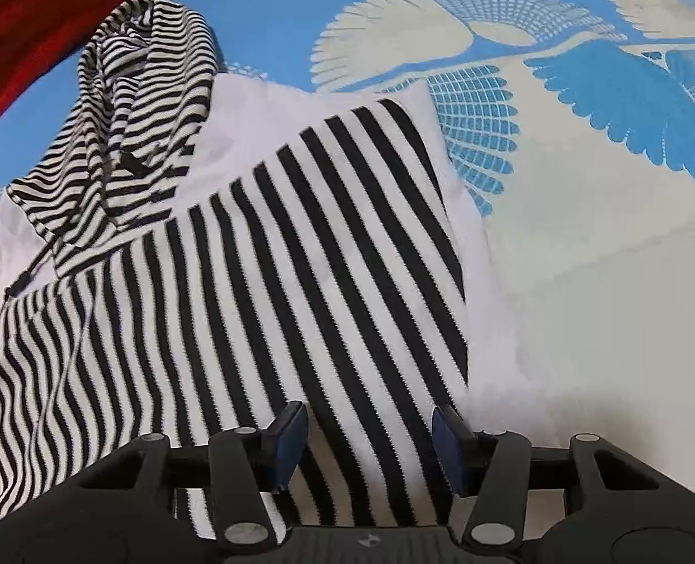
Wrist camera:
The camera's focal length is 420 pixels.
Give me the range from the camera to point (219, 98). A rough figure will do.
28cm, roughly.
Tell me the distance between the camera and point (183, 348). A rough figure will do.
20cm or so.
Estimate the distance from the camera to point (549, 348). A rough figure will do.
That's 17cm.
closer to camera: point (574, 45) or point (414, 293)?
Pretty sure it's point (414, 293).
Measure how far point (414, 293) and point (549, 348) are from each other. A rough figure will do.
My estimate is 7cm.
I'd like to know the distance between point (515, 278) and point (684, 150). A rough figure will do.
They're about 16cm apart.
I want to know how far point (684, 150) is from the camera. A rough figure will do.
20cm from the camera.
Can you tell how far point (515, 278) is from the camera? A rough figure will do.
It's 19cm away.
